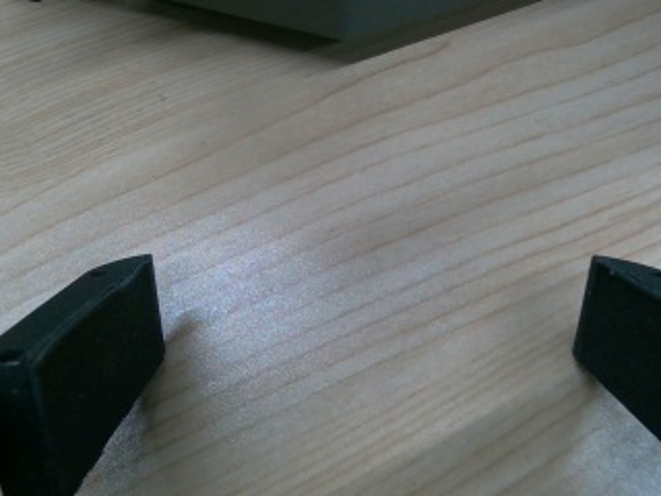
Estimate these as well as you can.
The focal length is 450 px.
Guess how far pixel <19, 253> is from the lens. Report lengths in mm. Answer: 138 millimetres
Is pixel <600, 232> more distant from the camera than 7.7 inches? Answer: no
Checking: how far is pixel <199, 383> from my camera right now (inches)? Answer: 4.8 inches
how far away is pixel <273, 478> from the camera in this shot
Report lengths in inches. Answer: 4.4 inches
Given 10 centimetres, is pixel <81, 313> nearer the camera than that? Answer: yes
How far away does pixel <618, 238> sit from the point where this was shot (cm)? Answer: 14.4 centimetres
